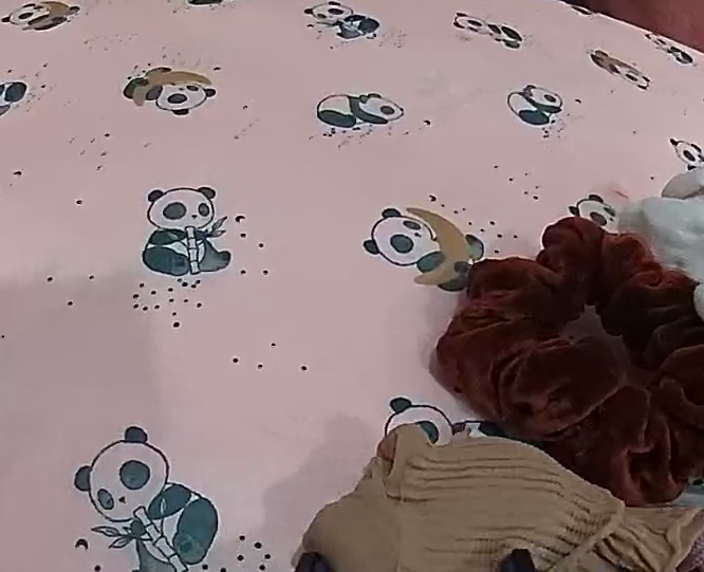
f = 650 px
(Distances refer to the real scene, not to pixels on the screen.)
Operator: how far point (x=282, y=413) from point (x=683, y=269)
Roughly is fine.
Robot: Approx. 12 cm.
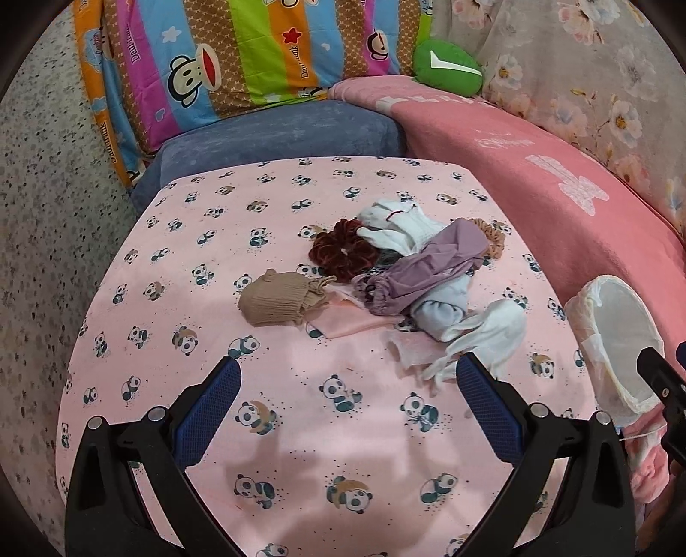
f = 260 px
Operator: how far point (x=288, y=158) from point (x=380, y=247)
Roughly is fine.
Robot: Approx. 46 cm.
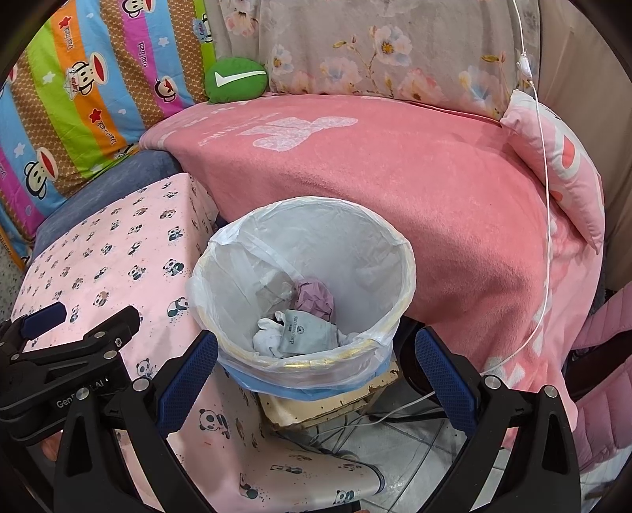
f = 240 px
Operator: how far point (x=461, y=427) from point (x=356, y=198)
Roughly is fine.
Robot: Approx. 31 cm.
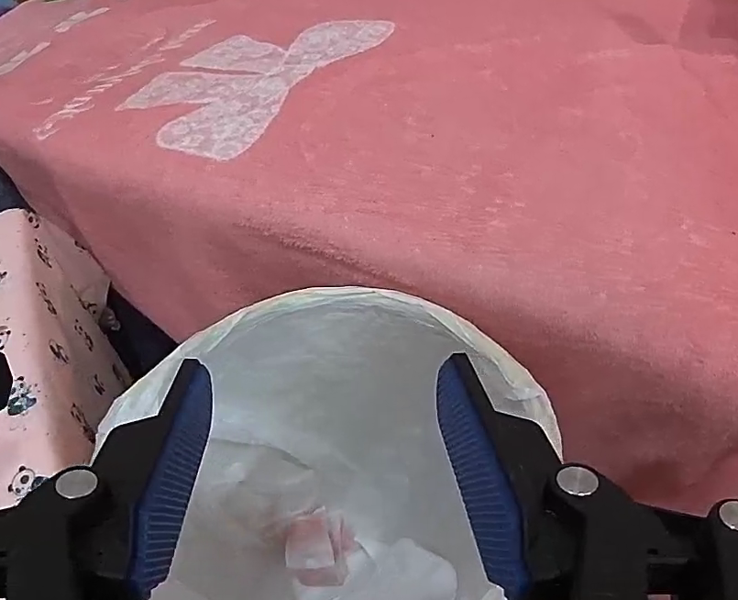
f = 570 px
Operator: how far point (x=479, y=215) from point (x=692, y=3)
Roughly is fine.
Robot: Approx. 41 cm.
